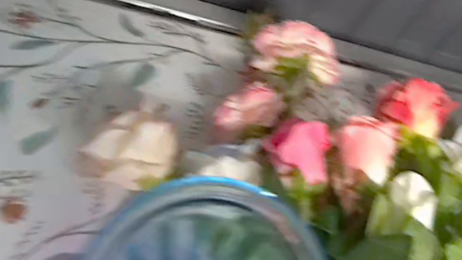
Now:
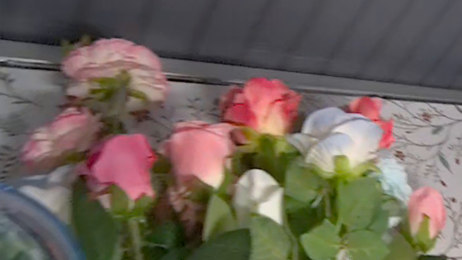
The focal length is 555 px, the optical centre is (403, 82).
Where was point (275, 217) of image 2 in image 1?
[426, 222]
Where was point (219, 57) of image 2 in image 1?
[373, 42]
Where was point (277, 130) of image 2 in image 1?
[430, 133]
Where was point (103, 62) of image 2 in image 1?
[289, 43]
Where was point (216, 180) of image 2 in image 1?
[380, 178]
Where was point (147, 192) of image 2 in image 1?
[320, 178]
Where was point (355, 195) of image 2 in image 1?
out of view
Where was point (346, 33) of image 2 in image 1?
out of view
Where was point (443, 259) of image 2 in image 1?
out of view
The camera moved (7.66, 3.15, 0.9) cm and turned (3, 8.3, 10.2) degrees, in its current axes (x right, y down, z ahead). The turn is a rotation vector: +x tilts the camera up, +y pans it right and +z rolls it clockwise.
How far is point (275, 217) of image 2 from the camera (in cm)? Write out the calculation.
Match in image 1: (426, 222)
Lens distortion: small, but non-square pixels can throw off triangulation
Depth ≈ 44.3 cm
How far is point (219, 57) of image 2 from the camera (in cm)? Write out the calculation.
Match in image 1: (373, 42)
Lens distortion: small
With the camera's turn undone = (373, 42) rotated by (-3, -8.3, -10.2) degrees = (288, 84)
Disparity in x = 288 - 219 = 69 px
Pixels from centre = 288 - 403 = -115 px
Depth = (focal length · move right - pixels from centre · move ahead) / disparity = (555 · 7.66 - (-115) · 0.9) / 69 = (4251.3 - (-103.5)) / 69 = 4354.8 / 69 = 63.1 cm
